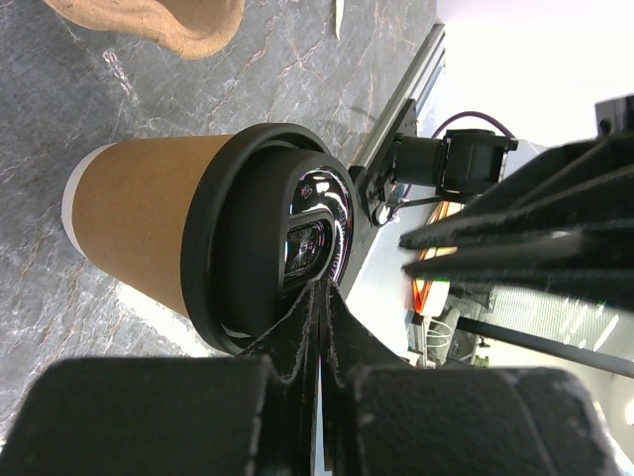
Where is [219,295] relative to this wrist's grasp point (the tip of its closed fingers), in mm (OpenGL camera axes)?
(-30, 1, 30)

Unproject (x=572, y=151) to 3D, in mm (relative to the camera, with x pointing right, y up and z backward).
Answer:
(100, 35, -154)

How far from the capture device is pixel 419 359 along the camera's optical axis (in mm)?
963

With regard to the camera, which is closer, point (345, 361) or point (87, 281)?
point (345, 361)

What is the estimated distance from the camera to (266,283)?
0.374 ft

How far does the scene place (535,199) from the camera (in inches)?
5.18

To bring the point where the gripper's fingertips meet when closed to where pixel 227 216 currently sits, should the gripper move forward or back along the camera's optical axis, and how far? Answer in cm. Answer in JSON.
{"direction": "back", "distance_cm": 3.3}

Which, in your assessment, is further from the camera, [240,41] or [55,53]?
[240,41]

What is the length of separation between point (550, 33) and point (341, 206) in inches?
25.80

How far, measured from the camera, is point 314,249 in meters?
0.147

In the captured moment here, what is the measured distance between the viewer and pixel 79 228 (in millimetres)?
158

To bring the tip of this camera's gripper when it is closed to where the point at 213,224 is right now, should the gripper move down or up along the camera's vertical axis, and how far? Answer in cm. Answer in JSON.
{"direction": "up", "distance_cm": 2.3}

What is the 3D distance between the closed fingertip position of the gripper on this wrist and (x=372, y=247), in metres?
0.398

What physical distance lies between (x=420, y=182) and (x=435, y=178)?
2.2 cm

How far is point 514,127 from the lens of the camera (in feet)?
2.490

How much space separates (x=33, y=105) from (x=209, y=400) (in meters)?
0.166

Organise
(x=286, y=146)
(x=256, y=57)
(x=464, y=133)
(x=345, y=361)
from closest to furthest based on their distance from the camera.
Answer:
(x=345, y=361) < (x=286, y=146) < (x=256, y=57) < (x=464, y=133)

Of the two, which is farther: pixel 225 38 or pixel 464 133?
pixel 464 133

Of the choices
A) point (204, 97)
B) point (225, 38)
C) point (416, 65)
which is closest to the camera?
point (225, 38)

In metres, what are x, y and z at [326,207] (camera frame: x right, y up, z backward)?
(0.001, 0.012, -0.146)

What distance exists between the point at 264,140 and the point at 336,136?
0.866ft

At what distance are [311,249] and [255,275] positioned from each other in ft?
0.116

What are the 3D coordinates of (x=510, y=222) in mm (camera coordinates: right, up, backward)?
(61, 5, -126)

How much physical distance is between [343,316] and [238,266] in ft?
0.115

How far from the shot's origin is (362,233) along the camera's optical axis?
1.567ft

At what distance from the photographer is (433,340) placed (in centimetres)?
162.9

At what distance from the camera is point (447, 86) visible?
0.753 meters
